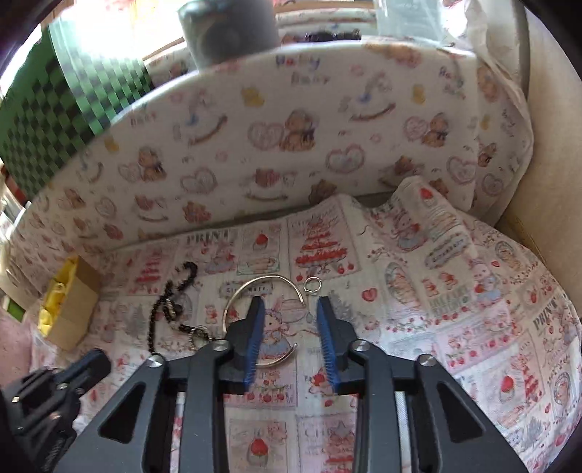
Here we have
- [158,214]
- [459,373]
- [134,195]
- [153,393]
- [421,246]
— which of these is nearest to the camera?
[153,393]

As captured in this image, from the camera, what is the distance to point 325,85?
0.131m

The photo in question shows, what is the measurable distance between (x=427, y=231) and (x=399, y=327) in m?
0.086

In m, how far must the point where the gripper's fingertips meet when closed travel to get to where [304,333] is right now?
0.027

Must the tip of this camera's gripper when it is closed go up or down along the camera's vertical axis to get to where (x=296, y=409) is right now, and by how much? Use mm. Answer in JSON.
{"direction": "down", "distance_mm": 62}

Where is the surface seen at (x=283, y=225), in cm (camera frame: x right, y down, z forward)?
(-0.6, -1.9, 20.7)

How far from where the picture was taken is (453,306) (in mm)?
129

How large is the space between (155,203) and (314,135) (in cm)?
17.0

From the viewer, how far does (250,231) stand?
21.1cm

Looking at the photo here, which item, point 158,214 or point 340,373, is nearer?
point 340,373

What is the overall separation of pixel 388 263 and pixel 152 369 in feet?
0.489

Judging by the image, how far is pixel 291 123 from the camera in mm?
155

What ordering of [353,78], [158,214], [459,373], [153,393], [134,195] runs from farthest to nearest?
[158,214] > [134,195] > [353,78] > [459,373] > [153,393]

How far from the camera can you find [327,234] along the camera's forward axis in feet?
0.610

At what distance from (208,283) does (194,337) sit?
49 mm

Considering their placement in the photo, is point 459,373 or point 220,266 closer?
point 459,373

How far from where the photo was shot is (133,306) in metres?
0.178

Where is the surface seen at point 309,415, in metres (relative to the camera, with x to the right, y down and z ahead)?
(0.011, 0.101, 0.105)

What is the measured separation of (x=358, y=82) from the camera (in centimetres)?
12.8

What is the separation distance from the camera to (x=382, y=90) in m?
0.131

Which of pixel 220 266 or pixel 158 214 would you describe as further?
pixel 158 214

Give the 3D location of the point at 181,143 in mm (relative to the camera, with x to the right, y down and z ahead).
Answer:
(-90, -85, 155)

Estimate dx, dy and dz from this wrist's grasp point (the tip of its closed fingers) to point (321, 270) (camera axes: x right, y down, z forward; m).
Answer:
(0.022, -0.018, 0.037)

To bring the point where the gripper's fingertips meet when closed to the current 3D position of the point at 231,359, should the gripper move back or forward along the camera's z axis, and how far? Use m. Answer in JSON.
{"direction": "back", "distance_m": 0.054}

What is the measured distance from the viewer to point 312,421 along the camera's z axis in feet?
0.333

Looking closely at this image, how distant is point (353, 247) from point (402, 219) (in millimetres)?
61

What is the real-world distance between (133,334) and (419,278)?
25.3 centimetres
